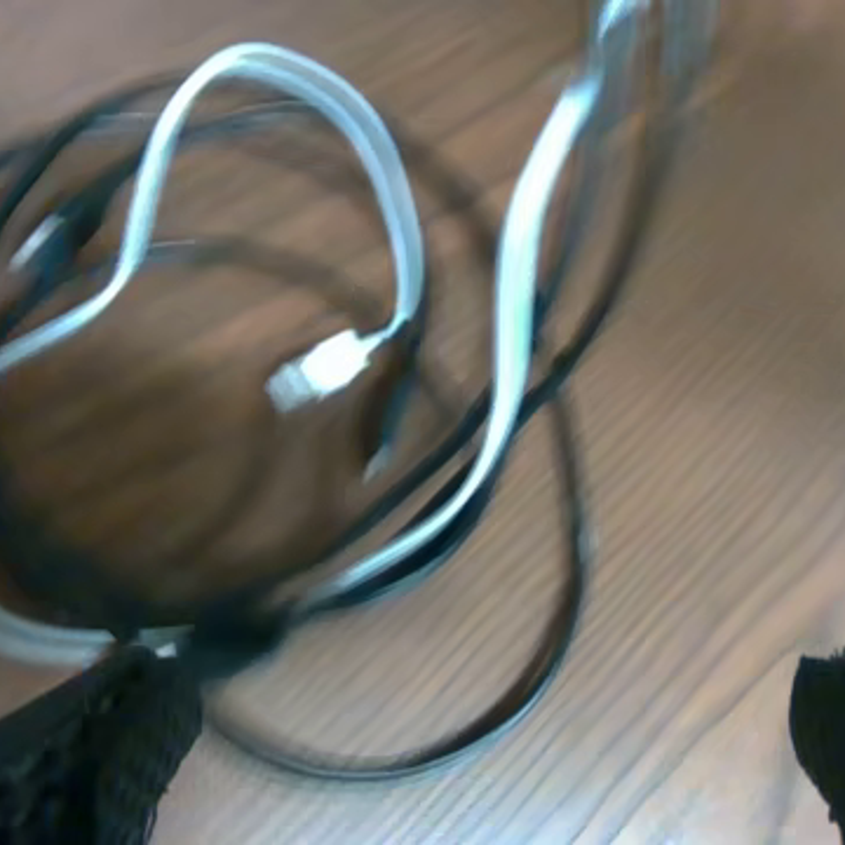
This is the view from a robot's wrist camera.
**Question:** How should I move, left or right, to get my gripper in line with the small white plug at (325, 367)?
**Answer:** Left.

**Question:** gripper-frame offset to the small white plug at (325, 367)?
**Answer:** 5.7 cm to the left, then 2.2 cm down, then 16.2 cm forward.

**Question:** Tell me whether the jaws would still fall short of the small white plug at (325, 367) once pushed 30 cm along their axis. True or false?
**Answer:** False.

